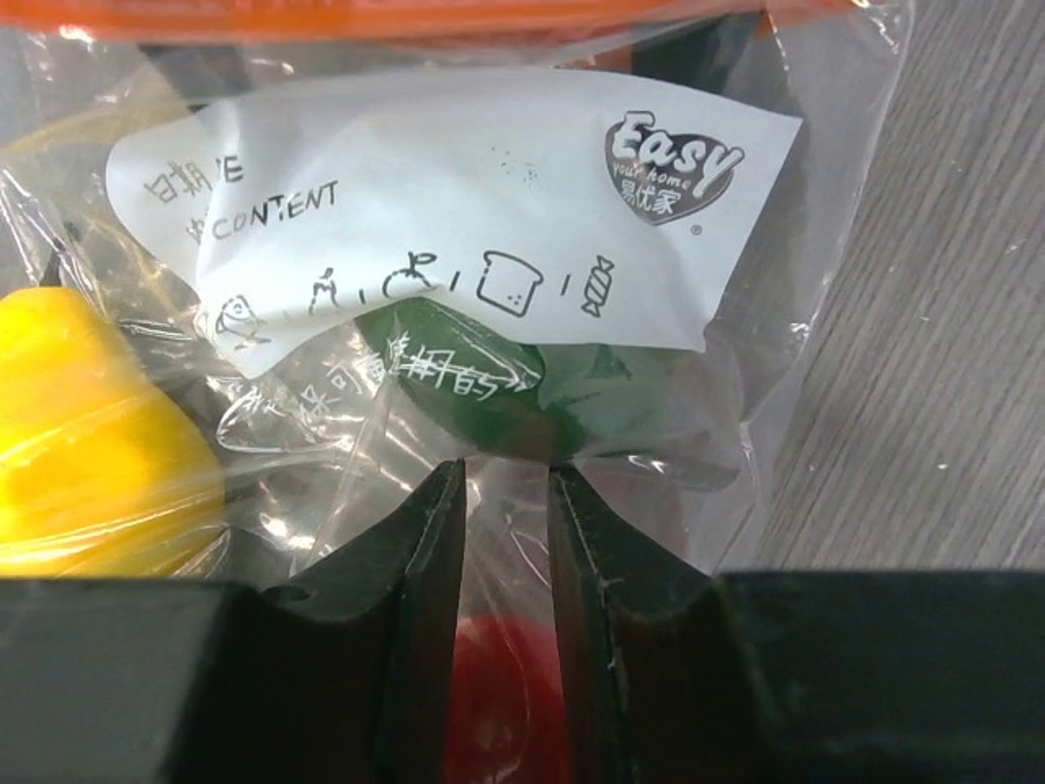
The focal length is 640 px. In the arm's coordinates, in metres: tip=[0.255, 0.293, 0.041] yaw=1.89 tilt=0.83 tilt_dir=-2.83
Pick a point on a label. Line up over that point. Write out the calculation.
Label: pixel (560, 204)
Spot straight below the gripper: (504, 469)
Offset right in the image ≈ 0.011 m
Offset up in the image ≈ 0.054 m
Image right, in the arm's axes = (cos(yaw), sin(yaw)) = (cos(1.89), sin(1.89)) = (-0.314, 0.949)
Image up, in the arm's axes = (-sin(yaw), cos(yaw)) = (-0.949, -0.314)
Move = offset right · image right + offset up · image up = 0.011 · (-0.314, 0.949) + 0.054 · (-0.949, -0.314) = (-0.055, -0.007) m
Goal = tip + move = (0.255, 0.293) + (-0.055, -0.007) = (0.200, 0.286) m
Length of the move = √((-0.055)² + (-0.007)²) = 0.055 m
Lined up to begin with (within 0.02 m)? 0.055 ≥ 0.02, so no
